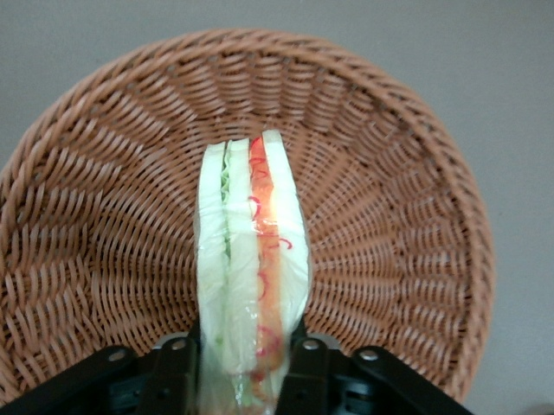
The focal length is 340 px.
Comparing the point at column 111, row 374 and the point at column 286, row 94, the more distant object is the point at column 286, row 94.
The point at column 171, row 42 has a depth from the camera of 18.0 cm.
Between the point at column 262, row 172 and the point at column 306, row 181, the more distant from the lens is the point at column 306, row 181.
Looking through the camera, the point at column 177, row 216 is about 22.5 cm away.
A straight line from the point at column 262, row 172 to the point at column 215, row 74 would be 7.9 cm long.
